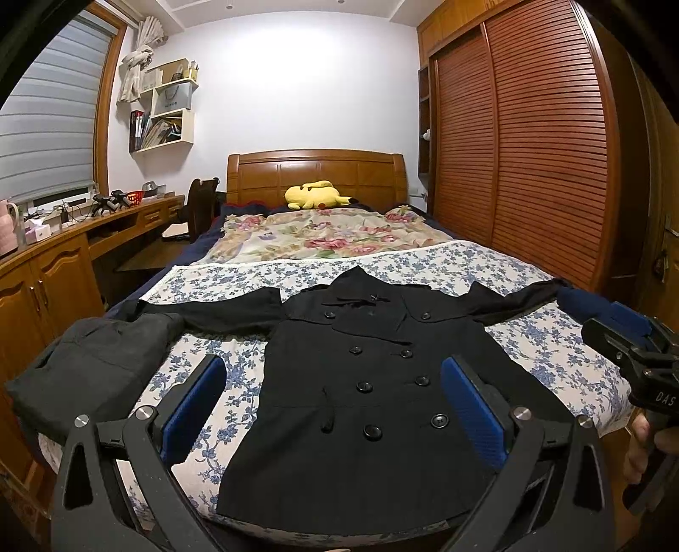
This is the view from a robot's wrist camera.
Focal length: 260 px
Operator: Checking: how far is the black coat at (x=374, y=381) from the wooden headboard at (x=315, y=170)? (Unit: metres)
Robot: 1.741 m
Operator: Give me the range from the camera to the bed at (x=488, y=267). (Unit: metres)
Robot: 0.756 m
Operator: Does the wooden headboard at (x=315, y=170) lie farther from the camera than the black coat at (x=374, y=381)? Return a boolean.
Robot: true
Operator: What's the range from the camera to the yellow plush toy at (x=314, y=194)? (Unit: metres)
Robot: 1.685 m
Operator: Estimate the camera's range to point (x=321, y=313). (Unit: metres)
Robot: 0.559 m
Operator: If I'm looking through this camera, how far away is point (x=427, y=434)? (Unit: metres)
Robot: 0.262 m
